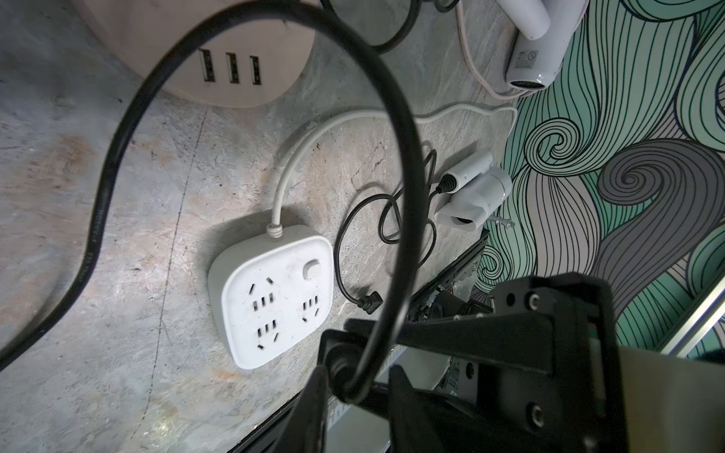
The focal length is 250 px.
(1) Which is more close to camera, the spot at pixel column 554, row 171 or the spot at pixel column 107, row 85?
Solution: The spot at pixel column 107, row 85, by the look of it.
(2) What distance separates the spot at pixel column 287, row 304 from the camera (mm)?
Solution: It's roughly 207 mm from the lens.
(3) Tell me the distance from the viewpoint to the spot at pixel column 437, row 225. In mm, please.
Solution: It's 443 mm away.
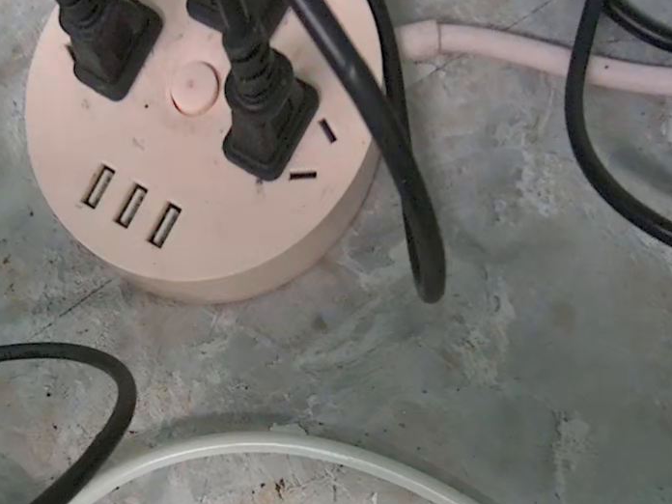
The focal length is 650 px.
(4) Which is more close to camera, the spot at pixel column 574, row 173 or the spot at pixel column 46, row 188?
Solution: The spot at pixel column 46, row 188, by the look of it.
(5) What distance separates the peach hub at column 204, row 225 from the camera (mm)?
Solution: It's roughly 186 mm from the lens.
(6) Tell me the distance from the viewpoint to the spot at pixel column 625, row 331. In mm, please.
Solution: It's 208 mm away.
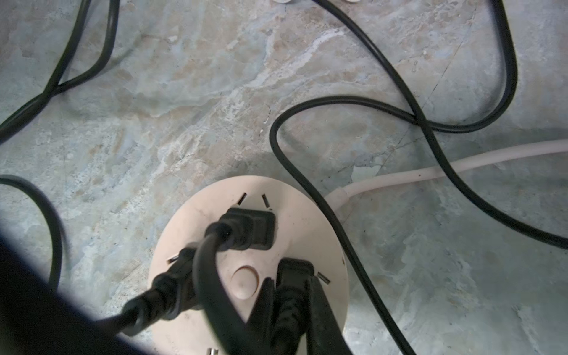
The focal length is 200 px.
(7) Which is more close to camera, the spot at pixel column 448, row 241 or the black plug at column 294, row 274?
Solution: The black plug at column 294, row 274, by the look of it.
(8) What distance separates the spot at pixel column 228, row 195 from the camera (mm)?
Solution: It's roughly 110 mm from the lens.
(9) Tell me the distance from the viewpoint to the spot at pixel column 309, row 75. In mm, please.
Solution: It's 151 mm away.
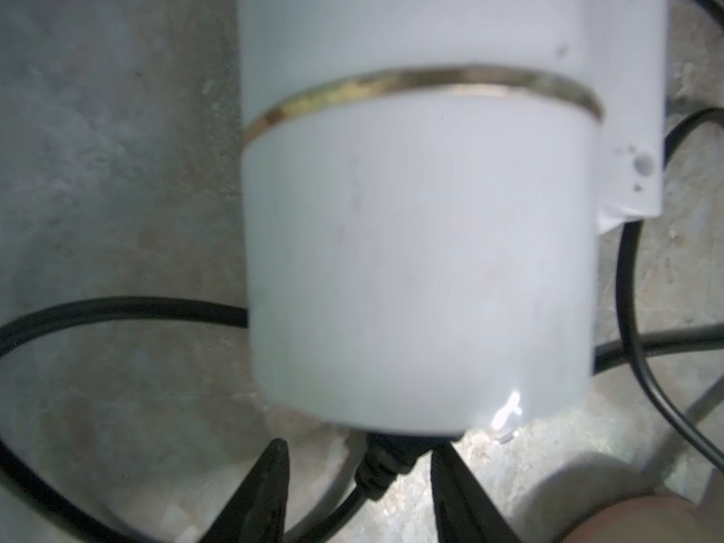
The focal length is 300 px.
(10) What distance separates the spot at pixel column 15, row 396 from the camera (mm)?
Solution: It's roughly 88 mm from the lens.
(11) Tell me the distance from the viewpoint to the spot at pixel column 90, row 355. In mm, please.
Solution: It's 90 mm away.
